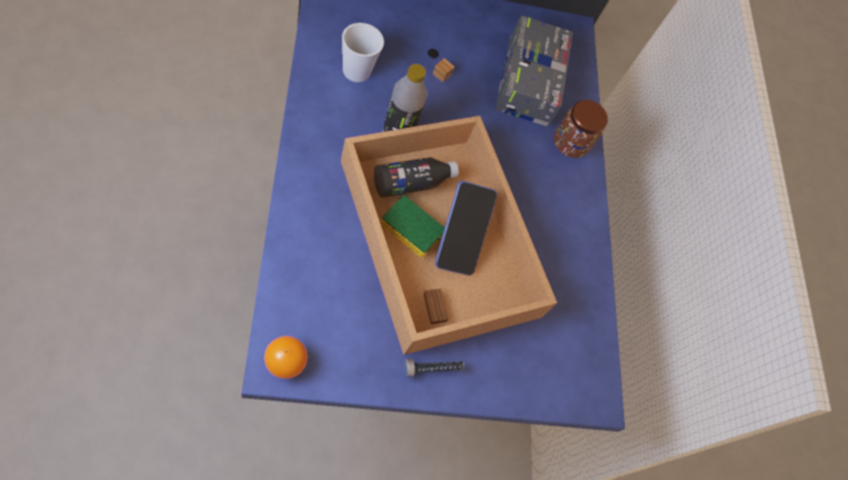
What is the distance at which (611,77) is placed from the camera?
2.84 m

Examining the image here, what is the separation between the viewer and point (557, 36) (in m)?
1.49

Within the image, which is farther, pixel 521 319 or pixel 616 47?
pixel 616 47

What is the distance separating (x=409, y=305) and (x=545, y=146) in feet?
1.48

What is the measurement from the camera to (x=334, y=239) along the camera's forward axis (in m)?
1.28

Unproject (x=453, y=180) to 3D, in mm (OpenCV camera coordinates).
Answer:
(55, -111, 1377)

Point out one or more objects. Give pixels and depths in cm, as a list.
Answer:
- phone (465, 228): 127.3 cm
- bottle (407, 100): 126.5 cm

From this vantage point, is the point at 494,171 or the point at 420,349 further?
the point at 494,171

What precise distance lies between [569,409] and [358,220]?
487 millimetres

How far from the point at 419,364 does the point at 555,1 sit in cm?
87.9

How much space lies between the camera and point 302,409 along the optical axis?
2.07 meters

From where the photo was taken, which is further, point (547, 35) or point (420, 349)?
point (547, 35)

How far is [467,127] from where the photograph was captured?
1366mm

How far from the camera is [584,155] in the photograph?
146.1 cm

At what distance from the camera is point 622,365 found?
1.65 m

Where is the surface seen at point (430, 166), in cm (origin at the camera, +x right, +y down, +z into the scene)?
(1.2, -13.1, 131.0)

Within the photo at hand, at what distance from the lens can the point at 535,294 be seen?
127.7 cm

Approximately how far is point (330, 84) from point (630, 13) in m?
2.00
